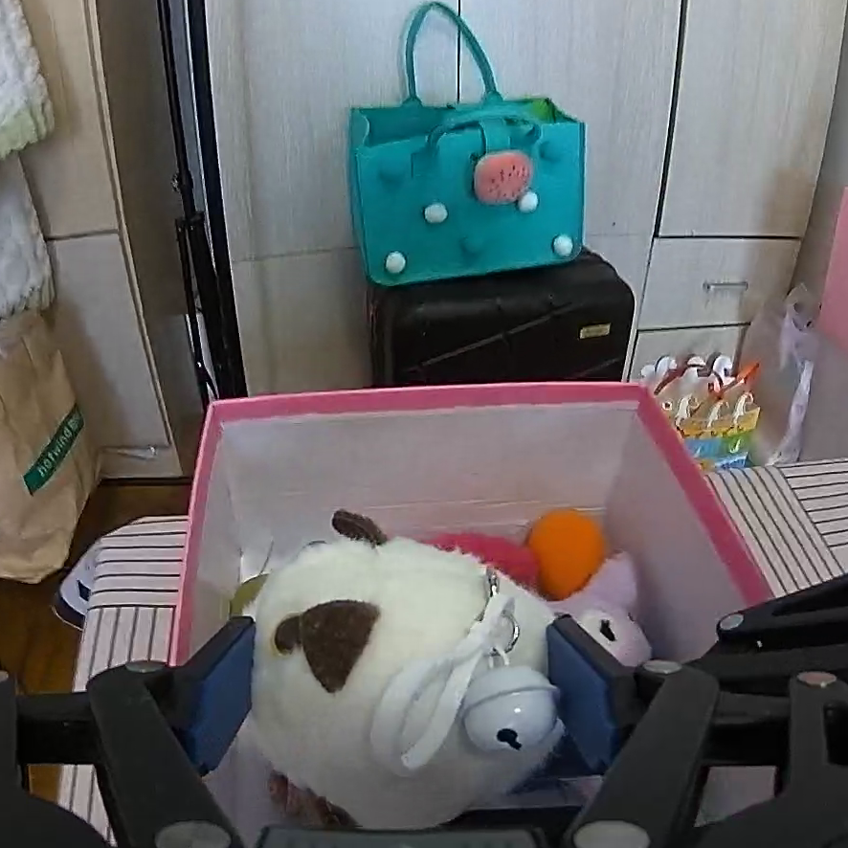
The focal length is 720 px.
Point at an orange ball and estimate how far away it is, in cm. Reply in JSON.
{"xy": [566, 540], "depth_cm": 35.0}
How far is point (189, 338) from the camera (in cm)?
131.8
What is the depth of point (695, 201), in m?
1.07
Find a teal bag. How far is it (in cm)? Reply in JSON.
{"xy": [459, 190], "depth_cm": 82.3}
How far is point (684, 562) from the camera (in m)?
0.29
